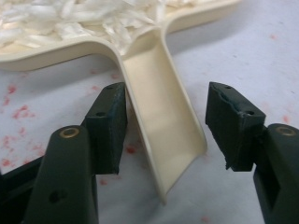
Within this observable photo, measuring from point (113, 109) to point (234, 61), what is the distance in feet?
0.275

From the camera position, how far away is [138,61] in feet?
0.353

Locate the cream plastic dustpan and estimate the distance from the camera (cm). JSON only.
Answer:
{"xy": [98, 44], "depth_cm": 10.0}

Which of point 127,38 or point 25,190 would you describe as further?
point 127,38

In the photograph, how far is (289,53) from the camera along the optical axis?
0.411ft

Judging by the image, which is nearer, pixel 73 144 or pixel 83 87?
pixel 73 144

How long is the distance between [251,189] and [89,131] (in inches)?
3.62

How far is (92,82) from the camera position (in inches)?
4.50

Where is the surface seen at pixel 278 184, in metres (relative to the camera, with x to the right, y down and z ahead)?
(0.043, 0.024, 0.065)

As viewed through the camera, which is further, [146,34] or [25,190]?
[146,34]

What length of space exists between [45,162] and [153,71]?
68mm

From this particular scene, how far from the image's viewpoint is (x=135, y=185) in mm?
105

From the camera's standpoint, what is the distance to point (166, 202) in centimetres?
10.4

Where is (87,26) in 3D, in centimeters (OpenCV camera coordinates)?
(-3.2, -4.5, 10.7)

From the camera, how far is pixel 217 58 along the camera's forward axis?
0.122m

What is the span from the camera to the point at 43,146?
107mm

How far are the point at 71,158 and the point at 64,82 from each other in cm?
6.4

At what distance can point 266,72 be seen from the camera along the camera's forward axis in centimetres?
12.2
